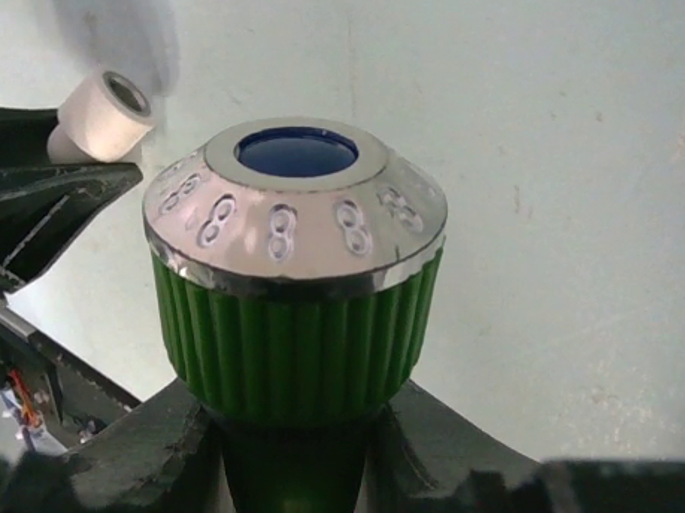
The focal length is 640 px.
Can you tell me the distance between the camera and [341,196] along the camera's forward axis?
77 millimetres

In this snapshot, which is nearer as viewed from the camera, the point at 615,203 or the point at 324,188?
the point at 324,188

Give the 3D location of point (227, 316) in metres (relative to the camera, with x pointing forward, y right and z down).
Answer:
(0.078, -0.014, 0.007)

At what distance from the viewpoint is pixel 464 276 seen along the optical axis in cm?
24.8

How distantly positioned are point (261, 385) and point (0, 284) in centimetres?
25.4

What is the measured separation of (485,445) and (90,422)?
52.0 centimetres

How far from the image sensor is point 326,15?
0.790ft

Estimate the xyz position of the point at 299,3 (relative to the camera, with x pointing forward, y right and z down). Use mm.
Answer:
(245, -17, -97)

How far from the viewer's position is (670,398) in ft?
0.71

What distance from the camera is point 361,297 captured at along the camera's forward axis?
0.250 ft

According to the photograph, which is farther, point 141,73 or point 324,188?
point 141,73

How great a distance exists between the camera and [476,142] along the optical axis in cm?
22.4

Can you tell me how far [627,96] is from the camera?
19.0 cm

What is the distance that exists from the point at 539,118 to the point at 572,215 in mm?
33

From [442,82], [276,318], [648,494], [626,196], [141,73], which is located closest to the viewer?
[648,494]

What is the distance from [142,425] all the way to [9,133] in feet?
0.84

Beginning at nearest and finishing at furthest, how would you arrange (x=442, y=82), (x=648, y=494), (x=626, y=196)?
1. (x=648, y=494)
2. (x=626, y=196)
3. (x=442, y=82)

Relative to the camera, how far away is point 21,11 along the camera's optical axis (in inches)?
14.33

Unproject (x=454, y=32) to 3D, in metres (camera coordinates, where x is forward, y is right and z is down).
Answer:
(0.214, 0.036, -0.074)

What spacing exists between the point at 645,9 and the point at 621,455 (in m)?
0.15

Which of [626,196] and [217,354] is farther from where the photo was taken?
[626,196]

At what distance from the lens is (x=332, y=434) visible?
0.09m

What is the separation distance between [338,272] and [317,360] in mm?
13
